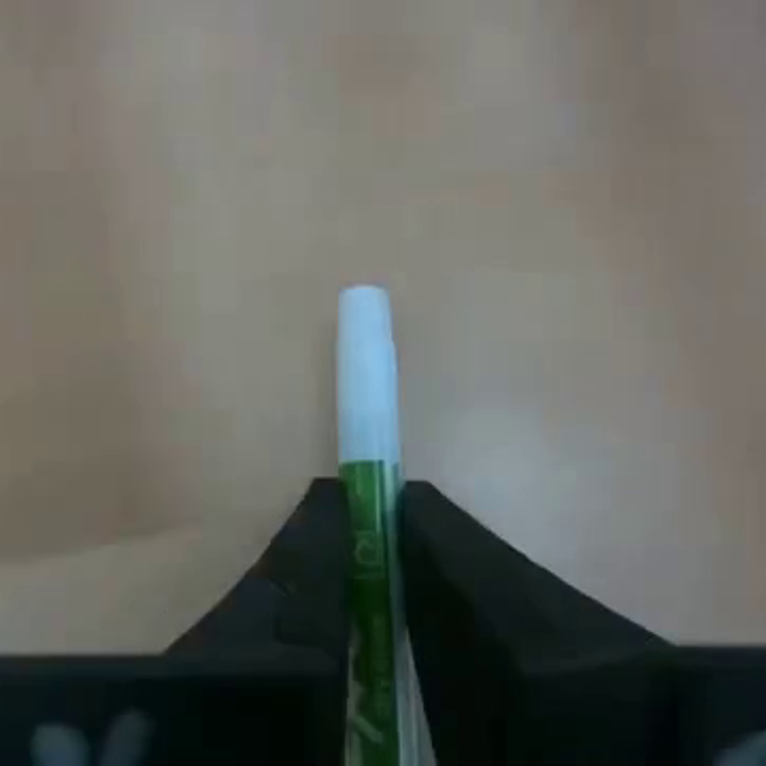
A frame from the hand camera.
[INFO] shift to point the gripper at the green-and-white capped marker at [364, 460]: Left: 0 centimetres, then up: 1 centimetre
